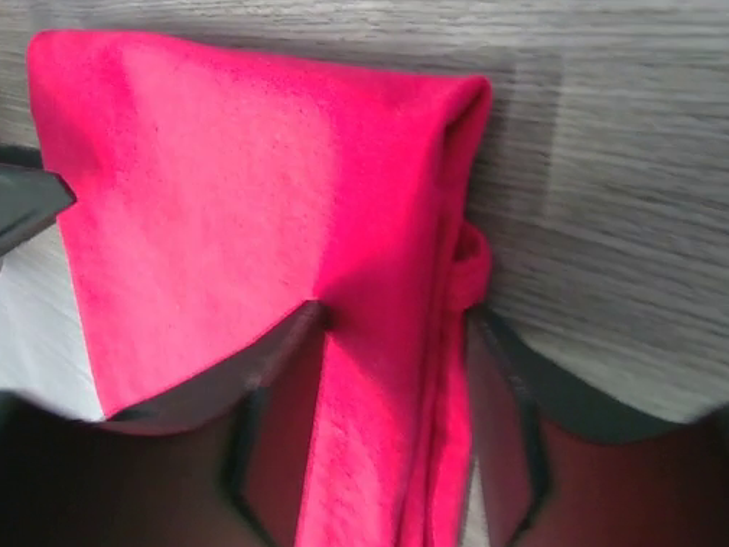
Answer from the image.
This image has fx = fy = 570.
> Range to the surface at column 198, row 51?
172 millimeters
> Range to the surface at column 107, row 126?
213 millimeters
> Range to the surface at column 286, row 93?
142 millimeters
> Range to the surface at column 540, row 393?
85 millimeters
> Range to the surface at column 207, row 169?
178 millimeters
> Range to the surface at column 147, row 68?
183 millimeters
